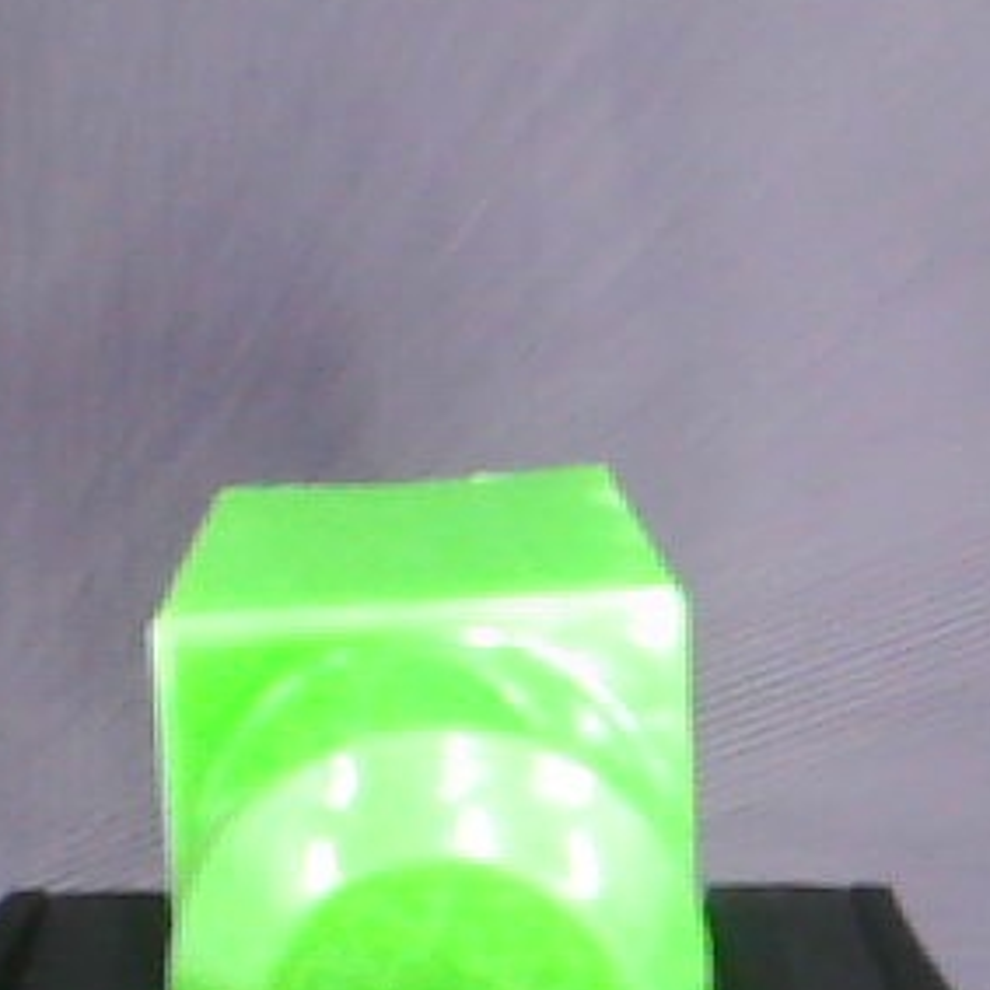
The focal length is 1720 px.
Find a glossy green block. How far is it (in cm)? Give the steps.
Location: (425, 687)
Opposite edges: (173, 971), (704, 939)
Apparent span = sqrt((704 - 173)^2 + (971 - 939)^2) = 532 px
Physical span: about 2.8 cm
Depth = focal length * physical span / apparent span = 1720 * 2.8 / 532 = 9.1 cm
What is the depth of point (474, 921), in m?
0.089
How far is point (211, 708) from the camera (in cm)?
9.4
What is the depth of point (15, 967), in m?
0.097
